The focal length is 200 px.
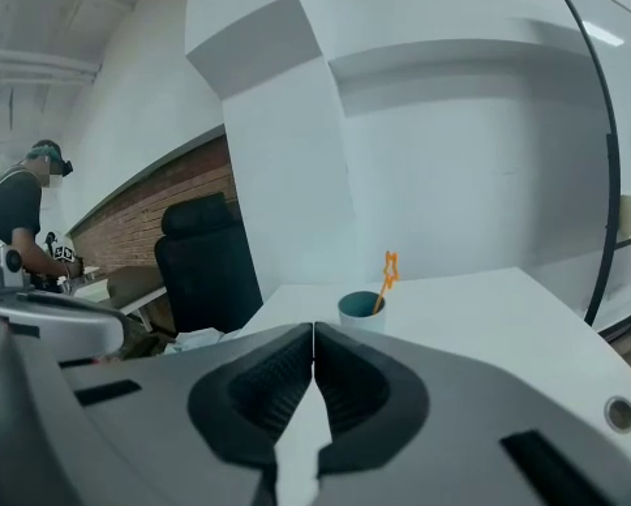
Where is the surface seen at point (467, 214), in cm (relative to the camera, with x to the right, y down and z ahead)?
(56.1, -12.9, 61.1)

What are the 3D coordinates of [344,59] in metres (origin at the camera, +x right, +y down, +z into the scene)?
(0.093, -0.592, 0.435)

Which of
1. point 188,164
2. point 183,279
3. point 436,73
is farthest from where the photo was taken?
point 188,164

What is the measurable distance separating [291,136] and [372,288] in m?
0.525

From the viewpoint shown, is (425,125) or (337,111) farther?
(425,125)

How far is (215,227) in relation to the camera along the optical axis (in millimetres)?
788

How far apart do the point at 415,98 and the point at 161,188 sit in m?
1.475

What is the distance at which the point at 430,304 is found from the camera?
1.450ft

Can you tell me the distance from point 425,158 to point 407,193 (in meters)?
0.143

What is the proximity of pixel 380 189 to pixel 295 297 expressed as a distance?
19.03 inches

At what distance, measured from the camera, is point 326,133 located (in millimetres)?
503

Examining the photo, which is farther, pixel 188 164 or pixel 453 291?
pixel 188 164

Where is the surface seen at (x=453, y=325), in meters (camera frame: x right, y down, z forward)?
(0.287, 0.159, 0.360)

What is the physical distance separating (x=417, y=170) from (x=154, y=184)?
1.537 metres

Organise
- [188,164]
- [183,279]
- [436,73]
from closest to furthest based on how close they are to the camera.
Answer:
[436,73] → [183,279] → [188,164]

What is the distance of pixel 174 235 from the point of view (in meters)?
0.778

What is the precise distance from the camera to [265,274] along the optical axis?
740mm

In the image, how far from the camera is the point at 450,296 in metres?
0.446

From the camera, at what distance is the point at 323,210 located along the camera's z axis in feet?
1.919

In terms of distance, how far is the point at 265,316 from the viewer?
53.4 centimetres

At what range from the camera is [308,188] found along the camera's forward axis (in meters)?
0.576

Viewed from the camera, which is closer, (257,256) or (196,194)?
(257,256)

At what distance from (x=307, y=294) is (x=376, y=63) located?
802 mm
